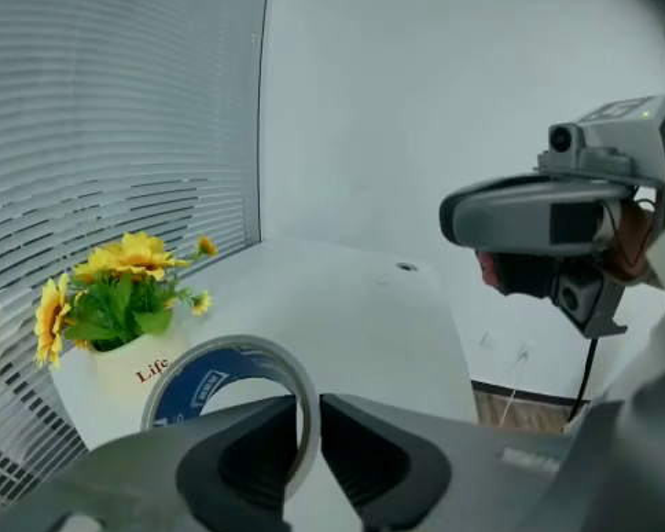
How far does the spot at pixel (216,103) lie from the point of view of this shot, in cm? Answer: It's about 40.9 cm away.
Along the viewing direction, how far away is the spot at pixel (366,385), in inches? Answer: Somewhere near 9.8 in.
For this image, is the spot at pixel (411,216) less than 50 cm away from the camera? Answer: No.
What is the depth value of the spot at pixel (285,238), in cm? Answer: It's roughly 75.5 cm from the lens.
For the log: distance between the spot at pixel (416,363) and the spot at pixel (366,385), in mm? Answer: Approximately 97 mm.
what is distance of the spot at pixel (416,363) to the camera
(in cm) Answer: It's about 29.5 cm away.
